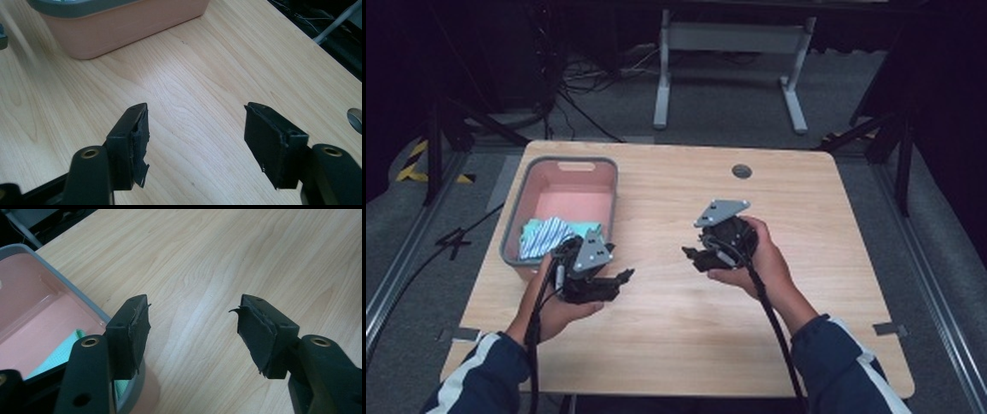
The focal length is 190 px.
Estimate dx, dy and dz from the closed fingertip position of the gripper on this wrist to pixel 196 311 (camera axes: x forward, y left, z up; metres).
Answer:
(0.128, -0.010, 0.003)

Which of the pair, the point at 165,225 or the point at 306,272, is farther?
the point at 165,225

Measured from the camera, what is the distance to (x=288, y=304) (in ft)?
0.730

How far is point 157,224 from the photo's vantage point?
0.360 m

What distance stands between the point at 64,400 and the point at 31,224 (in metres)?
1.807

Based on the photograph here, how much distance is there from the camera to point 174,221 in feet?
1.166

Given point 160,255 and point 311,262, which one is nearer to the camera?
point 311,262

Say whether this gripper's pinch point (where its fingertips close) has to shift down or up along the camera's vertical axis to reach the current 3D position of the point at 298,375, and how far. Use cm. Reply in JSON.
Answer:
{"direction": "down", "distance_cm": 2.2}

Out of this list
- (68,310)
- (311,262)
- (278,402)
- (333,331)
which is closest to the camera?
(278,402)

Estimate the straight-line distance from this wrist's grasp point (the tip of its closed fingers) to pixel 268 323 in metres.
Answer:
0.043

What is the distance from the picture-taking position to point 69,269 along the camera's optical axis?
0.332 meters

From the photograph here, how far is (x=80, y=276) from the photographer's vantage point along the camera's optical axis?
317 millimetres

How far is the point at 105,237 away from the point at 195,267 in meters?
0.210

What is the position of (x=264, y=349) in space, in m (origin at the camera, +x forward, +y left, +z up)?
(0.081, -0.037, -0.017)

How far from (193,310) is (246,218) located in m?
0.205

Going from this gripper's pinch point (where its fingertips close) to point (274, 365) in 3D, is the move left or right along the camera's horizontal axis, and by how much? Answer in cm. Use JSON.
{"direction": "right", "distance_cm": 3.0}

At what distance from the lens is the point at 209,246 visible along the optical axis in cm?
30.2

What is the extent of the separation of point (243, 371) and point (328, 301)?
0.134m

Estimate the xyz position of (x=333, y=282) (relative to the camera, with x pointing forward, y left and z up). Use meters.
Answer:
(0.228, -0.189, 0.036)

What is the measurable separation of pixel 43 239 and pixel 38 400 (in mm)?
2075

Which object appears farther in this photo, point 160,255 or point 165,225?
point 165,225

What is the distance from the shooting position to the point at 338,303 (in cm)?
21.3

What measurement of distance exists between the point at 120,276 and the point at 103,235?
5.17 inches

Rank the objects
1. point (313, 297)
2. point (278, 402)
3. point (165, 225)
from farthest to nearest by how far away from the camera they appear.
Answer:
point (165, 225) → point (313, 297) → point (278, 402)

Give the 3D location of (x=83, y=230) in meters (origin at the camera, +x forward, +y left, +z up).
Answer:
(0.394, 0.208, 0.173)

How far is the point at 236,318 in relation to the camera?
0.740 ft

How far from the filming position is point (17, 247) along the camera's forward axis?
0.230 metres
